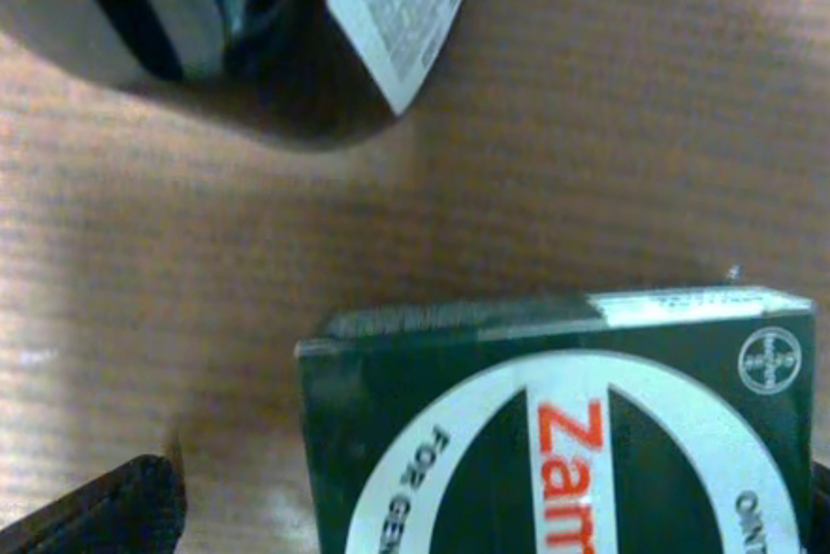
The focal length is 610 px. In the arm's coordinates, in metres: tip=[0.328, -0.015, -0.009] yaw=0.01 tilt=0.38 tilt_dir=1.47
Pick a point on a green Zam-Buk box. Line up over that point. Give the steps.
Green Zam-Buk box: pixel (559, 438)
Going straight down, the gripper lands at: (449, 487)
Gap right in the picture ≈ 0.012 m
Gap up in the picture ≈ 0.016 m
Picture right, in the arm's axes = (cos(yaw), sin(yaw)) = (cos(0.01), sin(0.01)) = (1.000, 0.010)
Picture up, in the arm's axes = (-sin(yaw), cos(yaw)) = (-0.010, 1.000)
Move = gap right × picture right + gap up × picture up = 0.012 × (1.000, 0.010) + 0.016 × (-0.010, 1.000) = (0.012, 0.016) m
Target = tip + move = (0.328, -0.015) + (0.012, 0.016) = (0.340, 0.001) m
Length of the move = √(0.012² + 0.016²) = 0.02000 m
Lined up to begin with (within 0.02 m)? 0.02000 ≥ 0.02, so no
